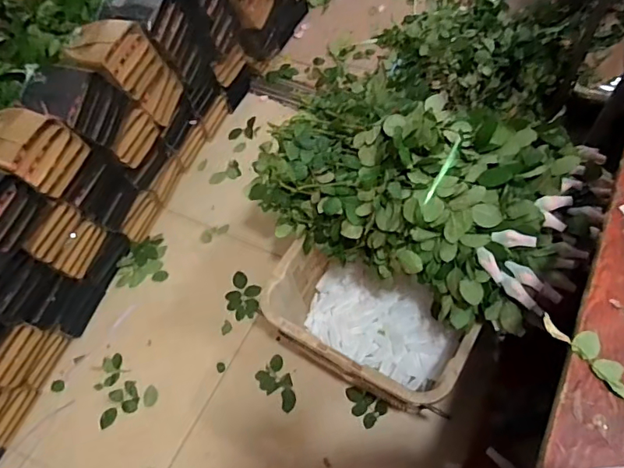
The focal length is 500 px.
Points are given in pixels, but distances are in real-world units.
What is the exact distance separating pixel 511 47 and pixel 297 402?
1537 millimetres

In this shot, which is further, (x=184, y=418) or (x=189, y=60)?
(x=189, y=60)

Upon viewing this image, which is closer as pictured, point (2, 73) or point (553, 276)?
point (553, 276)

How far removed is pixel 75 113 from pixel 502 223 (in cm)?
106.4

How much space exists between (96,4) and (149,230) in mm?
700

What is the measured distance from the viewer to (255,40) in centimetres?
192.5

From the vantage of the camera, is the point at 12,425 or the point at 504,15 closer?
the point at 12,425

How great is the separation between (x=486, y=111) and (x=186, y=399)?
140.3 cm

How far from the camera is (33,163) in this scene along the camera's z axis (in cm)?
123.7

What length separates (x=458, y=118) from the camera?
46.88 inches

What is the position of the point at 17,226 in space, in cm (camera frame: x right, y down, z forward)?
(-68.7, -1.5, 125.6)

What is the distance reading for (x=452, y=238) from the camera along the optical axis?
99.8cm

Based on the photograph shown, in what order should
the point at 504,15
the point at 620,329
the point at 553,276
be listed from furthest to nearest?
the point at 504,15, the point at 553,276, the point at 620,329

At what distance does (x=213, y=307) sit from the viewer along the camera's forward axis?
5.254 feet

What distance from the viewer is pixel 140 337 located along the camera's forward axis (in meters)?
1.557

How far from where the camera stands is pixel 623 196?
2.247 feet

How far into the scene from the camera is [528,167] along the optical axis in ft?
3.331

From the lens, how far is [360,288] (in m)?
1.426

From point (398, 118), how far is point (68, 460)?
4.154ft

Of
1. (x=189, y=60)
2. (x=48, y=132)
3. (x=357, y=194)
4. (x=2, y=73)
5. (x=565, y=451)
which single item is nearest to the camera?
(x=565, y=451)

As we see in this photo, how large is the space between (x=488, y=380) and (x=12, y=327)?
1263 millimetres

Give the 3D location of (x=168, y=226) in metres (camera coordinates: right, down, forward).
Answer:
(-0.480, -0.025, 1.767)

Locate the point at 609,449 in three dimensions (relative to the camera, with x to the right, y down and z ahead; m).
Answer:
(0.338, 0.244, 0.527)
